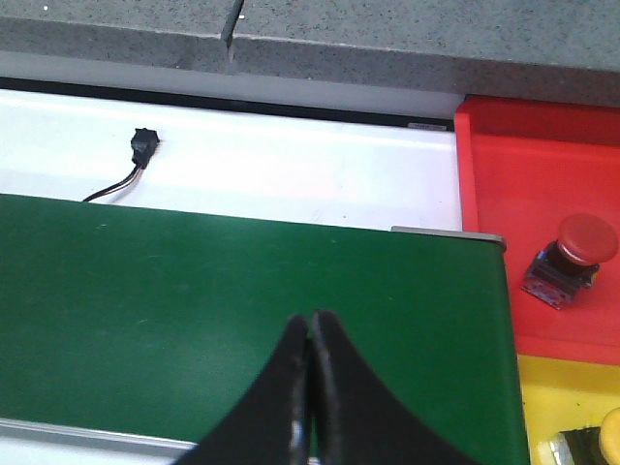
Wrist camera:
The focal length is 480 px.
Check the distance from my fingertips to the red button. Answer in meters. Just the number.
0.28
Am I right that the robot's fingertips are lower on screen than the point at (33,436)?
no
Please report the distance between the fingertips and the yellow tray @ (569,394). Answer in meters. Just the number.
0.30
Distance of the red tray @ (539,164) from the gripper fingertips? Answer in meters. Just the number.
0.42
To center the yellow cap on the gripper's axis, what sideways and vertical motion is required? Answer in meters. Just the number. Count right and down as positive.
[+0.16, +0.12]
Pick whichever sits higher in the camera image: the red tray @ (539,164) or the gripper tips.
the red tray @ (539,164)
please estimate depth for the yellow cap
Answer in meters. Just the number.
0.26
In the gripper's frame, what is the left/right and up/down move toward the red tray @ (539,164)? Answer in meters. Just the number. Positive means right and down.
[+0.22, +0.04]
